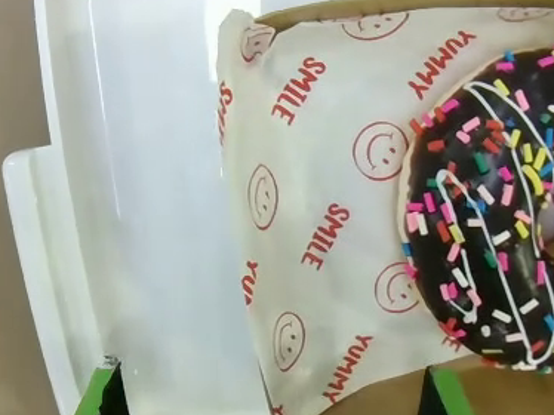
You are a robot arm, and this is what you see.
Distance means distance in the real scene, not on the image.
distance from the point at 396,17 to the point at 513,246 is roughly 7 centimeters
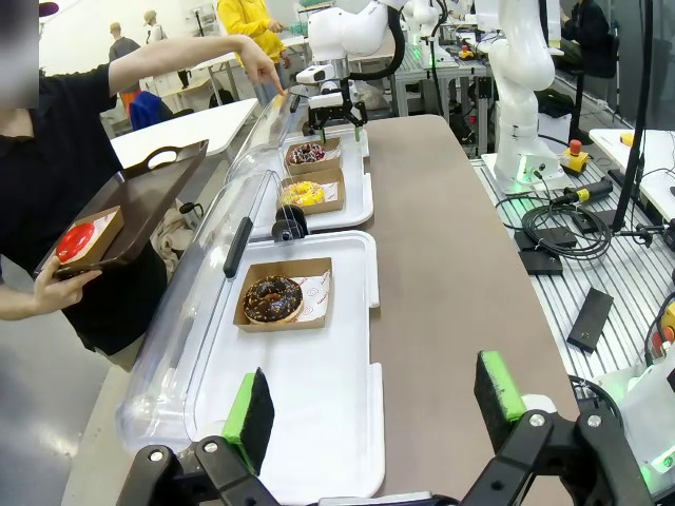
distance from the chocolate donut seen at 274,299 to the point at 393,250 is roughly 22 centimeters
